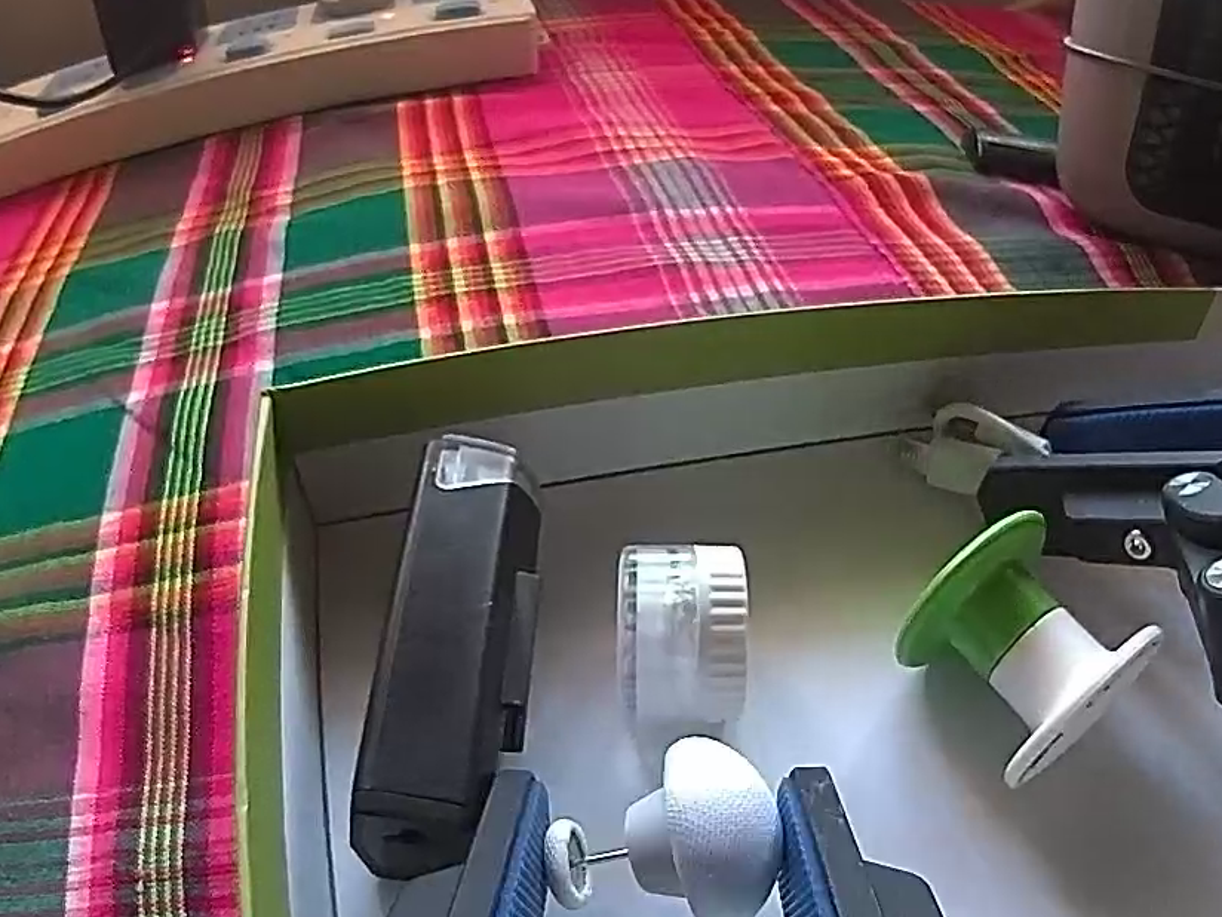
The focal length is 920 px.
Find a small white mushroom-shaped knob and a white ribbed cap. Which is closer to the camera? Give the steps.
Small white mushroom-shaped knob: at (706, 850), depth ≈ 10.6 cm
White ribbed cap: at (682, 629), depth ≈ 12.8 cm
Comparison: 10.6 < 12.8
Answer: small white mushroom-shaped knob
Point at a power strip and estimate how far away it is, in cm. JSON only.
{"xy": [245, 67], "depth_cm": 27.7}
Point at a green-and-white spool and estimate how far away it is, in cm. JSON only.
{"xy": [1024, 646], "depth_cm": 12.9}
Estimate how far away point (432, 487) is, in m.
0.139
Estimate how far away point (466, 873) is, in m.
0.092
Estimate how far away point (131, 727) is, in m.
0.142
